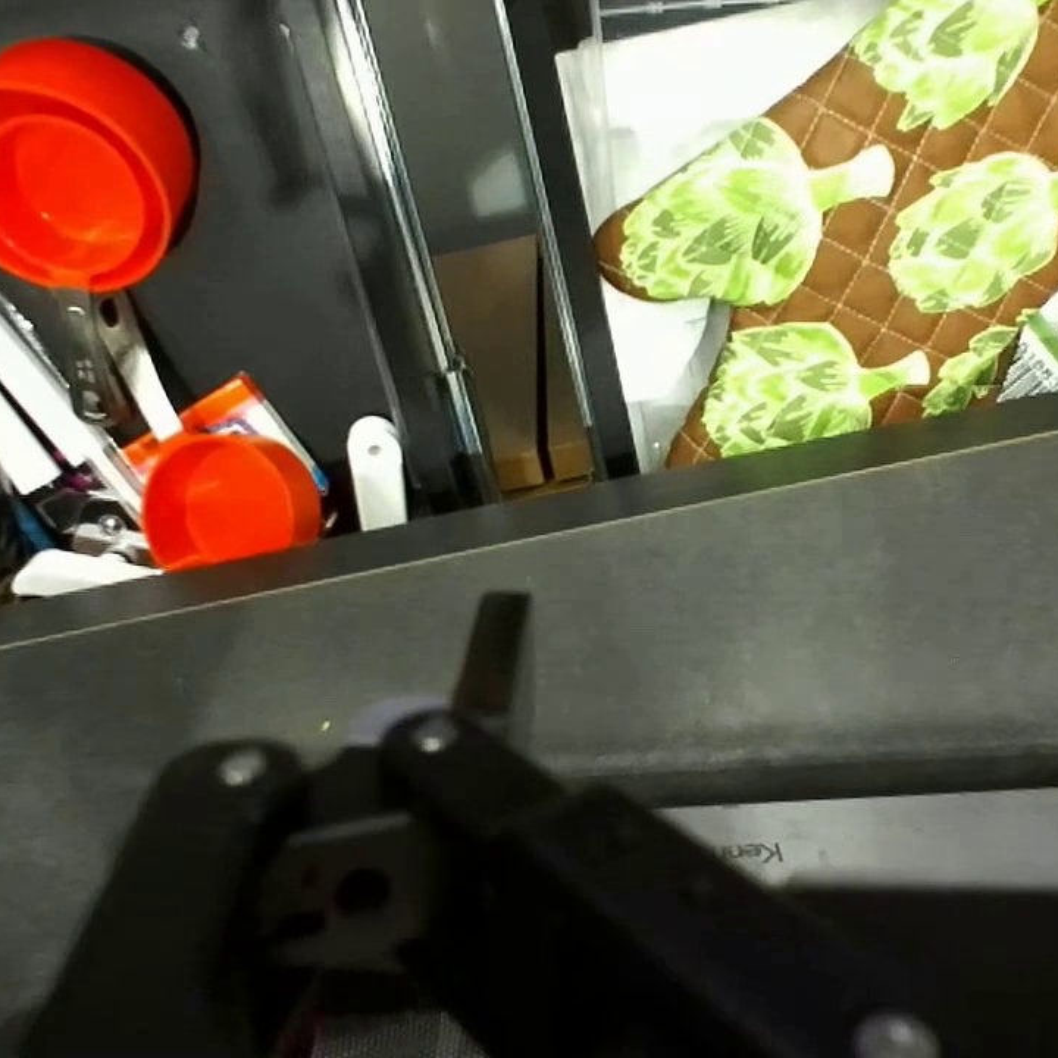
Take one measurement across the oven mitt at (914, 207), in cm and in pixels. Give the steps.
Real size ~ 14.3 cm
Edge pixels: (813, 75), (1013, 336)
Size in pixels = sqrt((1013 - 813)**2 + (336 - 75)**2) = 329 px
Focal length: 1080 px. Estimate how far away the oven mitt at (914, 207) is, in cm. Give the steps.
Depth = focal length * real size / size in pixels = 1080 * 14.3 / 329 = 46.9 cm
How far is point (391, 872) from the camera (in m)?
0.114
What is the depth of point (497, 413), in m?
0.521
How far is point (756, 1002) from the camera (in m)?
0.072
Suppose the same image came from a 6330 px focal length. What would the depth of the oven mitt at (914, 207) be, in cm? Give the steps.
Depth = focal length * real size / size in pixels = 6330 * 14.3 / 329 = 275.1 cm
